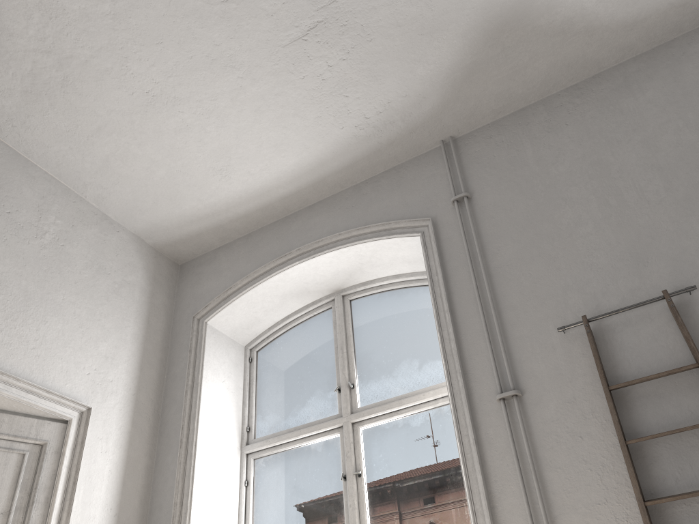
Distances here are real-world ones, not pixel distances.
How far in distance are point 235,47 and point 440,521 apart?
298 centimetres

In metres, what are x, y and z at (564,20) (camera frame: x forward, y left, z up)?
(3.54, -1.26, 1.44)

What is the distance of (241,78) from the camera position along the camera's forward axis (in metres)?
3.70

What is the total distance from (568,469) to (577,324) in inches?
27.8

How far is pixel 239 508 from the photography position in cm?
416

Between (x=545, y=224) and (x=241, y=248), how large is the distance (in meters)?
2.40

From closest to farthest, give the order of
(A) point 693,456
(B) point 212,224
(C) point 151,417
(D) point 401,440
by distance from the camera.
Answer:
(A) point 693,456
(D) point 401,440
(C) point 151,417
(B) point 212,224

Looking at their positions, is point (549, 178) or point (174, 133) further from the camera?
point (174, 133)

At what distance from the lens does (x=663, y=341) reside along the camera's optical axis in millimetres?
2841

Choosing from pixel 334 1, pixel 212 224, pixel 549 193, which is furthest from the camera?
pixel 212 224

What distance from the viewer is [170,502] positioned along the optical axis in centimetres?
389

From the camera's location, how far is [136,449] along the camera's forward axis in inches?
159

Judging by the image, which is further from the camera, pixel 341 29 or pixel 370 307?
pixel 370 307

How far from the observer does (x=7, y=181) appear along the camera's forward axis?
3.89 m

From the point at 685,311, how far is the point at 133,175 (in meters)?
3.53

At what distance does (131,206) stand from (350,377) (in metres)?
2.07

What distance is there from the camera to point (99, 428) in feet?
12.6

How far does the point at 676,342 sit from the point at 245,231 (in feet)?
10.4

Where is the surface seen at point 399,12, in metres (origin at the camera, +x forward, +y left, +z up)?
(3.43, -0.28, 1.44)

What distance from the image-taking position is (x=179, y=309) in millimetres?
4836

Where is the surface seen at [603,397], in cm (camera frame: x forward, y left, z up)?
(285, -120, -61)

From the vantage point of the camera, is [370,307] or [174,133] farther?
[370,307]

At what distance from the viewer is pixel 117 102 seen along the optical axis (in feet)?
12.4
